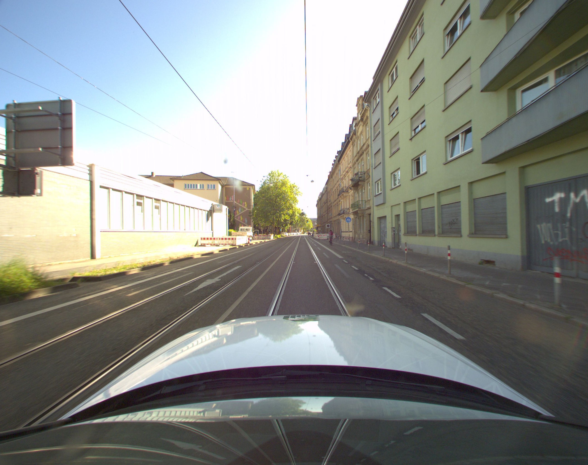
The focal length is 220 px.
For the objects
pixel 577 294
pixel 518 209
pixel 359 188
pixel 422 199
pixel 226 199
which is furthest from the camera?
pixel 226 199

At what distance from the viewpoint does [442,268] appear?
8.54 metres

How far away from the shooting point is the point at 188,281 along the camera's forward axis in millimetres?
7071

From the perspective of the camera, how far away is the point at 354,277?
7453mm

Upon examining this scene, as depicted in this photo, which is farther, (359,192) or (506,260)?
(359,192)

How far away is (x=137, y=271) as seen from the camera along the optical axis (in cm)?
958

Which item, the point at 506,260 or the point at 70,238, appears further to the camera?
the point at 70,238

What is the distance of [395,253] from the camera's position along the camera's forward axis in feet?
46.3

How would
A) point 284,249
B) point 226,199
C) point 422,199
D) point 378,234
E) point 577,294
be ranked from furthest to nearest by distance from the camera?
1. point 226,199
2. point 378,234
3. point 284,249
4. point 422,199
5. point 577,294

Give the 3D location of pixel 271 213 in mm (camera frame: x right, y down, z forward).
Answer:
(-6494, -4249, 53364)

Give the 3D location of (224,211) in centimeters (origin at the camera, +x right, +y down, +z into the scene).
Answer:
(-1198, -314, 3568)

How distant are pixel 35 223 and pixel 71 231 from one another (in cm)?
166

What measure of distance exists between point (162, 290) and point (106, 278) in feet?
12.8

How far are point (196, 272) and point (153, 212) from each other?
1315 cm

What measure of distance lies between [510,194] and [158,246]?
22834mm

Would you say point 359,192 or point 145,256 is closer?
point 145,256

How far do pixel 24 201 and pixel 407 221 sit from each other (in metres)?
21.3

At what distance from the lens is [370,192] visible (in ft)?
79.0

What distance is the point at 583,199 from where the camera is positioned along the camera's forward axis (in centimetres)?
598

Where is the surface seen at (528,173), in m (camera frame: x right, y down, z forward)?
(7.79, -1.93, 7.42)

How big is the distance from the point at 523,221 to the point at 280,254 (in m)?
12.3

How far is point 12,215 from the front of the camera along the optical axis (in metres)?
9.53

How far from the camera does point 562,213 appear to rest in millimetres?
6495
